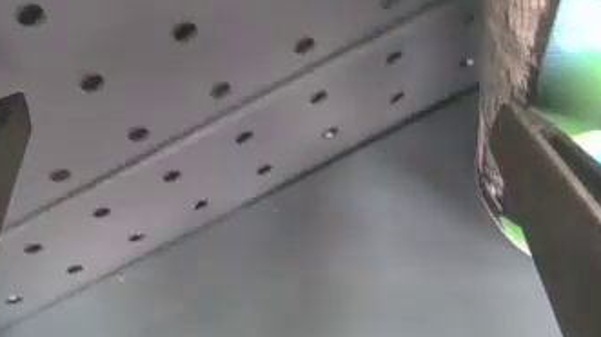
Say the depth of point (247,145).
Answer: 185 mm
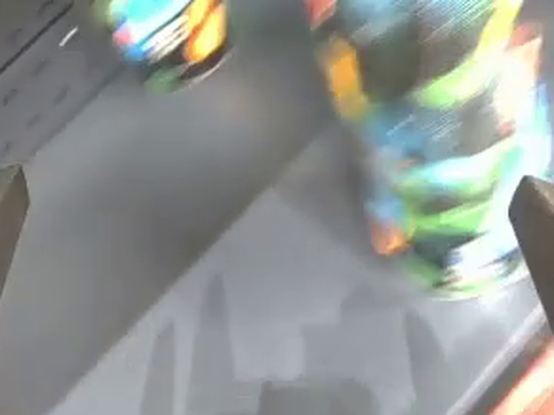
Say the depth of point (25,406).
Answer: 295 mm
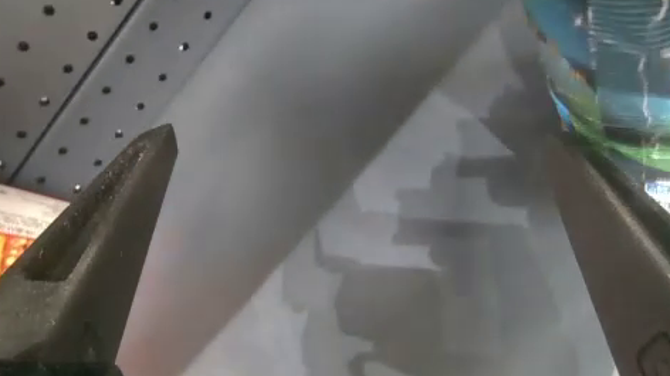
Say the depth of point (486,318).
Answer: 175 mm
